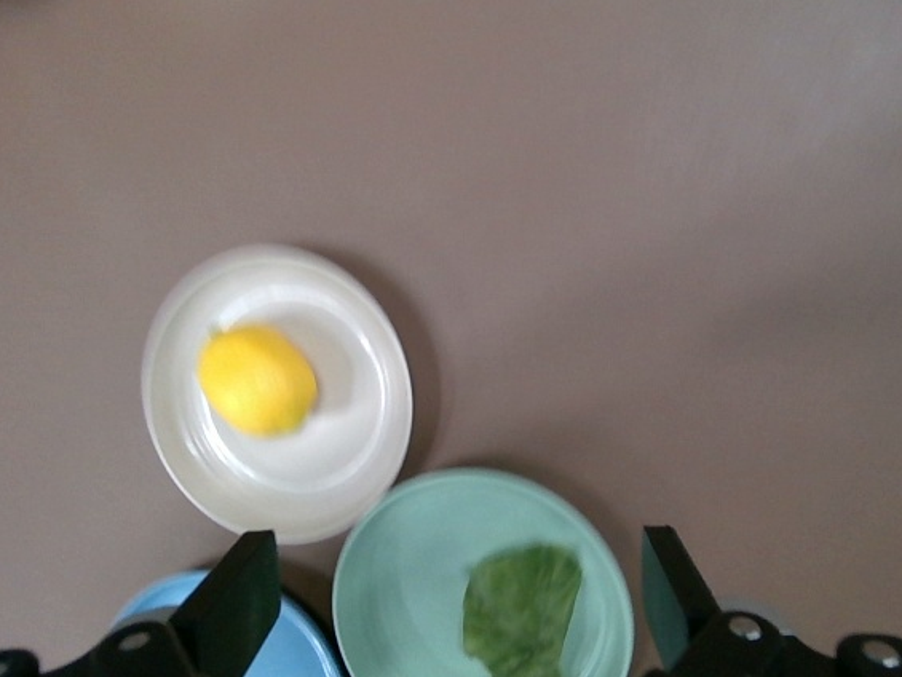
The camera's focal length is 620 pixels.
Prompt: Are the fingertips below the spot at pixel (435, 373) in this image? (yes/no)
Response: Yes

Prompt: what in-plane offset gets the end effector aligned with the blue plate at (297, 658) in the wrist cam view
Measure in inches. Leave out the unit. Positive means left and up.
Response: [5.3, -8.9]

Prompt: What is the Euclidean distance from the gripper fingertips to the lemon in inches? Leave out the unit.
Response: 10.0

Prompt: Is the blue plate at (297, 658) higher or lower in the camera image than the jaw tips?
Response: Lower

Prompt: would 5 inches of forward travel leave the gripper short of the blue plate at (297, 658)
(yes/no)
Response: Yes

